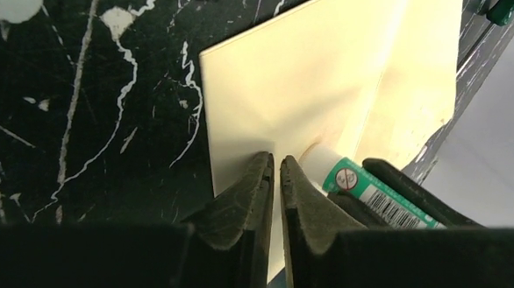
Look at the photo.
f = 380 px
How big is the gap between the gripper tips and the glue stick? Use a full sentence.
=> The distance from the fingertips to the glue stick is 3.4 centimetres.
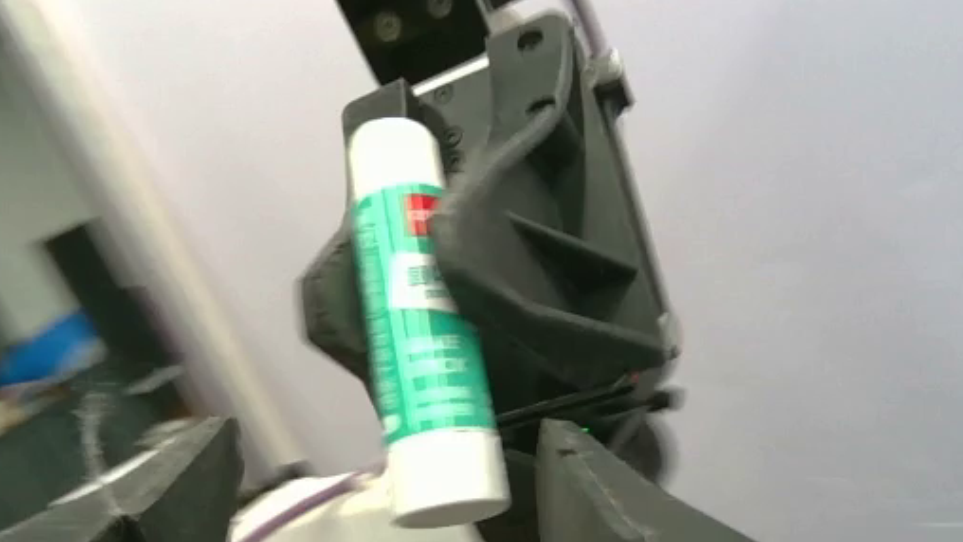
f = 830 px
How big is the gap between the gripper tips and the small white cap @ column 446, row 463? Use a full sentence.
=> The distance from the fingertips to the small white cap @ column 446, row 463 is 2.0 centimetres.
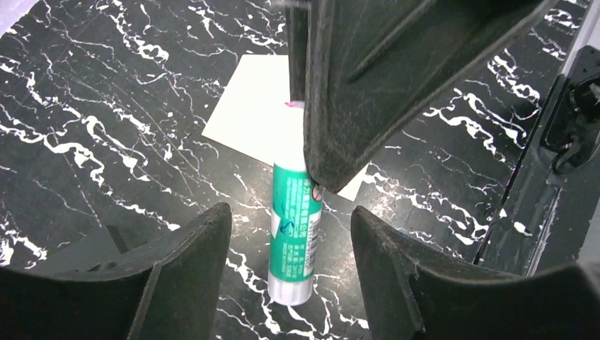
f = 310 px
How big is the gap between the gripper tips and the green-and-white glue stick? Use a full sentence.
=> The distance from the fingertips to the green-and-white glue stick is 4.1 centimetres.
